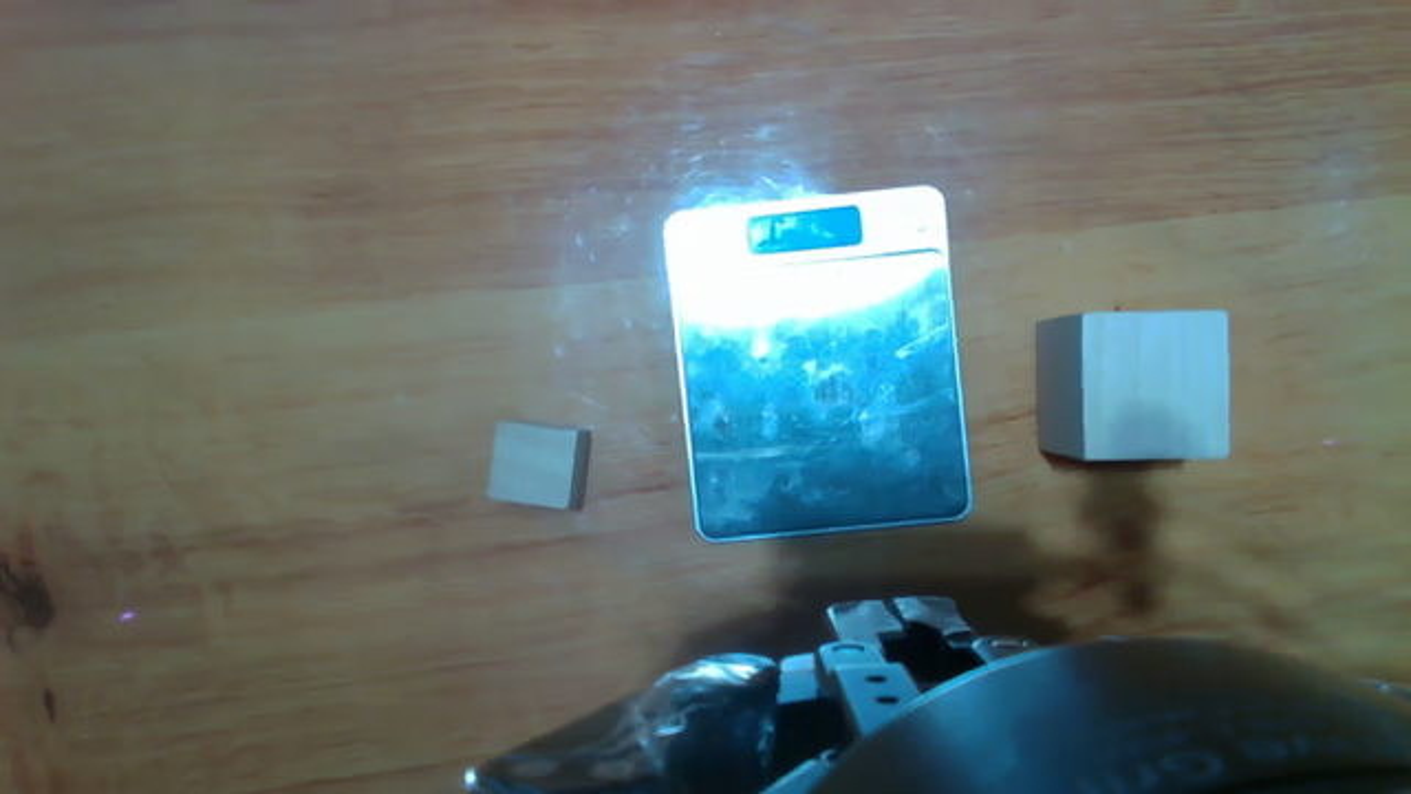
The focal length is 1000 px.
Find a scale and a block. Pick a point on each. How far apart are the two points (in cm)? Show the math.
Scale: pixel (810, 276), depth ≈ 37.3 cm
Block: pixel (1134, 365), depth ≈ 33.7 cm
Offset in the image plane ≈ 11.1 cm
Depth offset = 37.3 − 33.7 = 3.6 cm
Total distance = √(offset in the image plane² + depth offset²) = √(11.1² + 3.6²) = 11.7 cm
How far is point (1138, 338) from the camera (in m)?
0.336
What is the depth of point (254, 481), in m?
0.395
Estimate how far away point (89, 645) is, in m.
0.398
